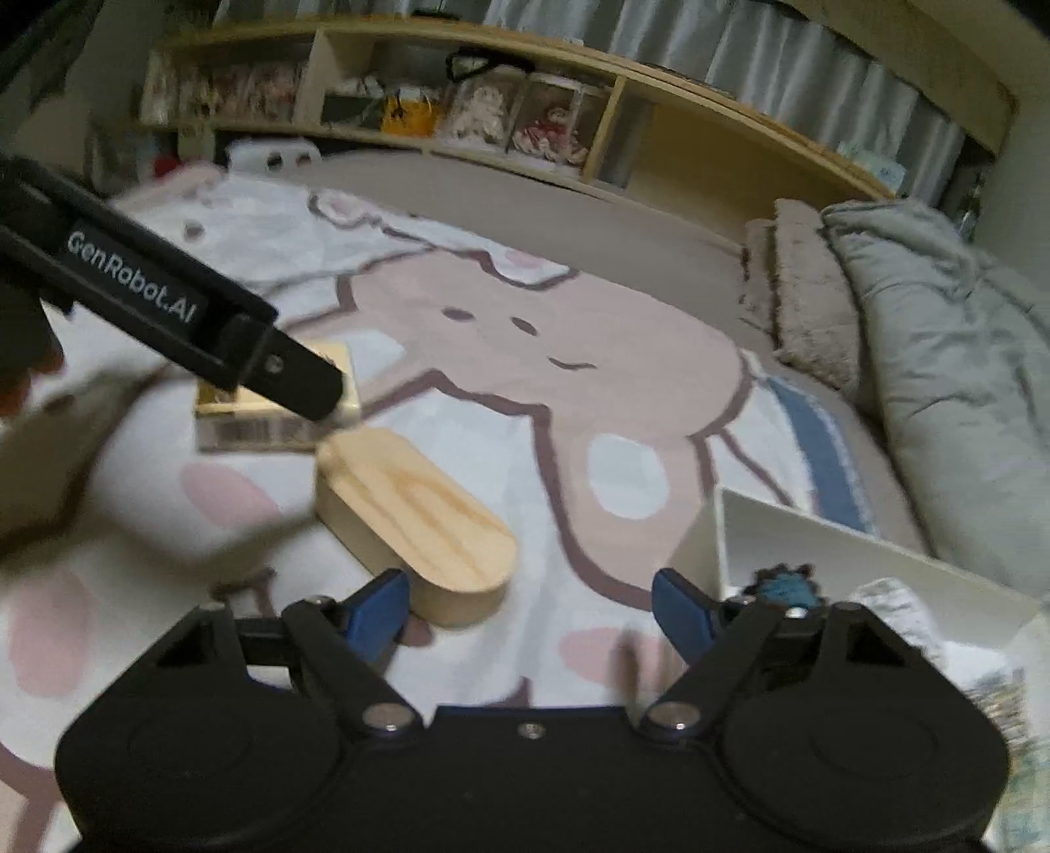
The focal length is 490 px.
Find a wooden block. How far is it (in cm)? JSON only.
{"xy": [399, 514], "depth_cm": 16.5}
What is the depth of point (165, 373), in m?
0.20
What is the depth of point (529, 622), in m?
0.17
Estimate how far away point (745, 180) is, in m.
0.98
